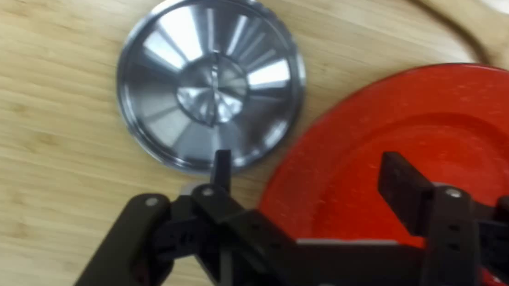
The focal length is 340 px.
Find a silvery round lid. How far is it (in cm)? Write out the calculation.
Location: (211, 73)
Edges: (117, 81), (304, 81)
Size in pixels = 304 - 117 = 187 px
Physical size: about 12.0 cm
Depth = focal length * physical size / size in pixels = 340 * 12.0 / 187 = 21.8 cm
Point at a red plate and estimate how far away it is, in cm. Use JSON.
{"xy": [450, 113], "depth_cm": 22.4}
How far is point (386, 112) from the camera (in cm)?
21.9
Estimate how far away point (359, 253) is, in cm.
9.2
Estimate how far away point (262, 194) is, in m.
0.224
